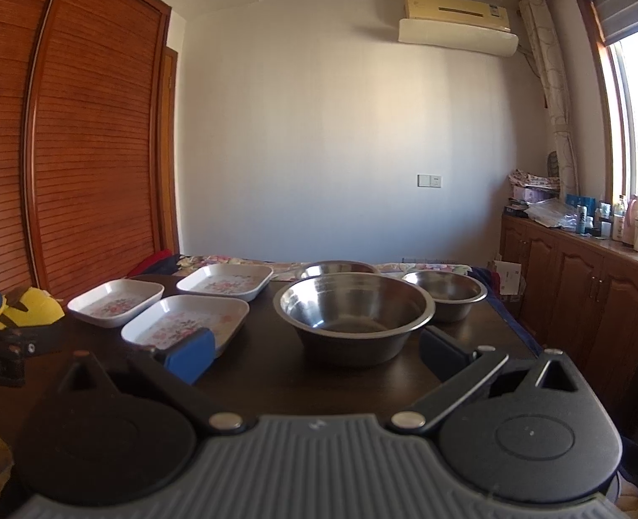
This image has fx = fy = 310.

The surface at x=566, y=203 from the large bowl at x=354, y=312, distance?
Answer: About 1.83 meters, straight-line.
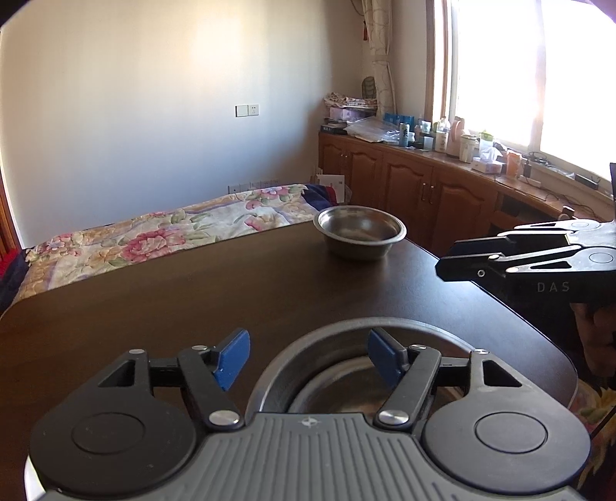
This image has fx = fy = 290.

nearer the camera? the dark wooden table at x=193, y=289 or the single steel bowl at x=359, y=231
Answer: Looks like the dark wooden table.
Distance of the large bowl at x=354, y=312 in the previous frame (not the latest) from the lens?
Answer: The large bowl at x=354, y=312 in the previous frame (not the latest) sits about 0.37 meters away.
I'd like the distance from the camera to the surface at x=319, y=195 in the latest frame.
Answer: Looks like 1.31 meters.
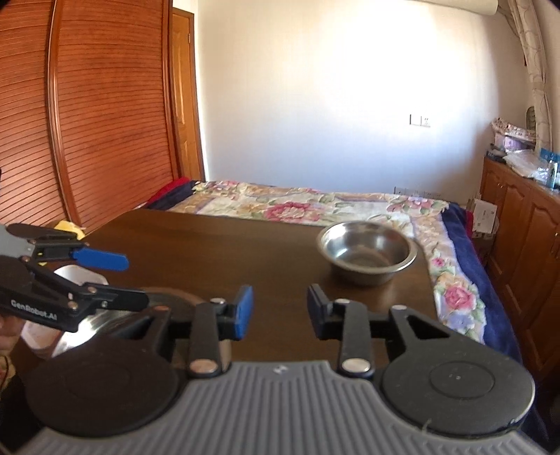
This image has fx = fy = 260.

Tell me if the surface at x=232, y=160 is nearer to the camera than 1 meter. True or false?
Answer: False.
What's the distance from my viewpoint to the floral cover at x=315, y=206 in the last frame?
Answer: Looks like 1.17 meters.
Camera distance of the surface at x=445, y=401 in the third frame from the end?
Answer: It's roughly 0.06 meters from the lens.
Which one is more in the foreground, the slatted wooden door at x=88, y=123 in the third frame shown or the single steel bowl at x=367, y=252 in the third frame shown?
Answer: The single steel bowl, by the look of it.
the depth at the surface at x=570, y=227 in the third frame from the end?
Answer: It's roughly 1.20 meters from the lens.
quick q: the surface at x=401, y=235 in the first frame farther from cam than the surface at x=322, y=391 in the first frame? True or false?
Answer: True.
